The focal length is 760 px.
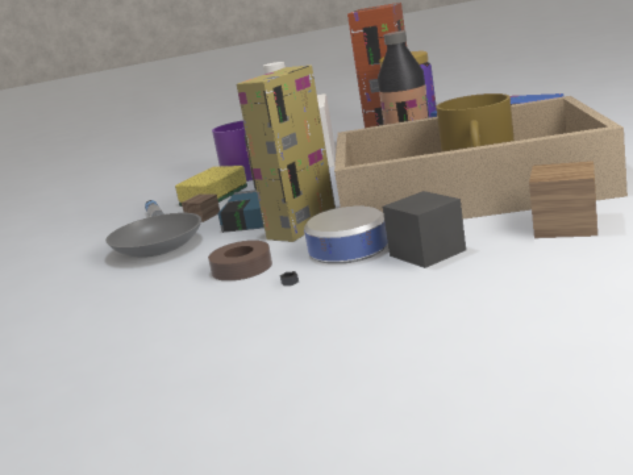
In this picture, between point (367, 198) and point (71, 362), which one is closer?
point (71, 362)

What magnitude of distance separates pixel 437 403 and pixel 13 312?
0.487m

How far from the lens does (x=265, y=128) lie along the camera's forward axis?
2.679ft

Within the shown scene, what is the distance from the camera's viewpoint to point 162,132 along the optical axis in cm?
170.4

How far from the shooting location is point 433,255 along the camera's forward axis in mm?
728

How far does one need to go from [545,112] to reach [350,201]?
0.316 m

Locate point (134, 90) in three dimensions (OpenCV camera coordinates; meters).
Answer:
(-0.644, -0.523, 2.651)

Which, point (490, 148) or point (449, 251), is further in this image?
point (490, 148)

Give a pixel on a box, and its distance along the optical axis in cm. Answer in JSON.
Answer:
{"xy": [286, 150], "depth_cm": 83.3}

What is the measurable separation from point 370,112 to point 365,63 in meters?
0.080

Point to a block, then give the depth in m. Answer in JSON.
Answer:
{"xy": [202, 205], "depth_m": 0.981}

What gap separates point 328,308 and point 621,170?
361 mm

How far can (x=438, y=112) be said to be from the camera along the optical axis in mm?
913

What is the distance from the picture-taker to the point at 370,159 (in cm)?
101.0

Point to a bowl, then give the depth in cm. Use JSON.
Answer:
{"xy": [154, 233], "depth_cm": 94.8}

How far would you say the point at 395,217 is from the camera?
0.738 m

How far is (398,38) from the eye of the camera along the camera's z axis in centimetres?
101.2

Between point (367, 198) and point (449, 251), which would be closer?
point (449, 251)

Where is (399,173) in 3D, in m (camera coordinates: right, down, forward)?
(0.089, -0.070, 0.820)

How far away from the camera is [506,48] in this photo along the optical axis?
2.035 m
